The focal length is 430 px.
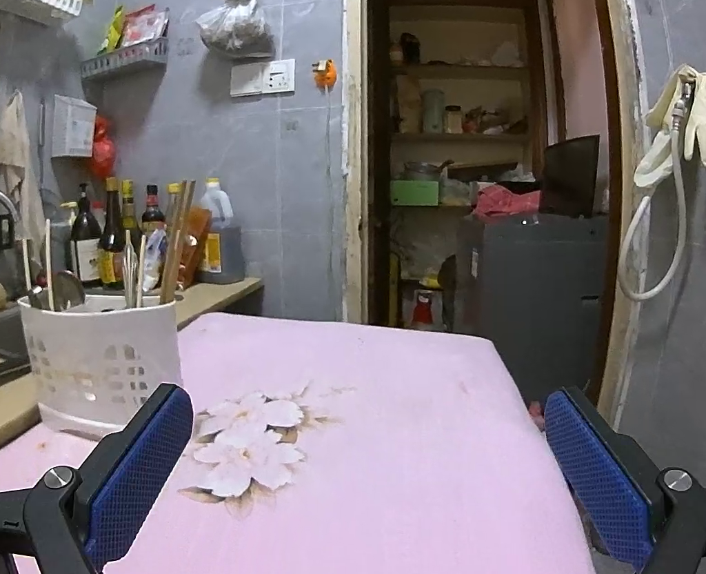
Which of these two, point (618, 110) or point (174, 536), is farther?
point (618, 110)

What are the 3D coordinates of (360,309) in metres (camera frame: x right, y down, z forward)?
(0.018, 0.055, 1.046)

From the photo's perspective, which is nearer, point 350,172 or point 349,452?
point 349,452

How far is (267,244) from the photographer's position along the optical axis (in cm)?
103.6

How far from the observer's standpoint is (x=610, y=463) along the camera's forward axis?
73 millimetres

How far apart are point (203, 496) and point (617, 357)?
3.490ft

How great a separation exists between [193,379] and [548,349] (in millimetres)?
1210

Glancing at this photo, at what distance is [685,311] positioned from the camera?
786mm

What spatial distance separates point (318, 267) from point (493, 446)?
0.750 meters

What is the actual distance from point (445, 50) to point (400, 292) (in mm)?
1365

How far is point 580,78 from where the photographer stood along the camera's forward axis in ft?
4.778

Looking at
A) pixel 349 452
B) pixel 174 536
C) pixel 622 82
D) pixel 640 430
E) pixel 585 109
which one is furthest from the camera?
pixel 585 109

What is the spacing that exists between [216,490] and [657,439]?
108.8 centimetres

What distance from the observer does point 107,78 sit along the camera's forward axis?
0.979 m

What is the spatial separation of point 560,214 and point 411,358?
1260mm

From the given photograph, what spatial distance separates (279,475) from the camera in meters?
0.309

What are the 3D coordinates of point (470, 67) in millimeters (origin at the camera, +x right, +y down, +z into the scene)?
(621, -1159, 1974)

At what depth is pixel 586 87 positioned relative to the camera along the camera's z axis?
1.413 m

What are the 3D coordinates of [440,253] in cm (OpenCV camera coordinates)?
(46.4, -17.6, 222.7)

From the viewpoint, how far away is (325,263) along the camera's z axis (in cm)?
102.7

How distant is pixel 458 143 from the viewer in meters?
2.105

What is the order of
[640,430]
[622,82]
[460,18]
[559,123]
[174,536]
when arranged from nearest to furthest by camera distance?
[174,536], [622,82], [640,430], [559,123], [460,18]

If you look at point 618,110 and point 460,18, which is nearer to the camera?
point 618,110
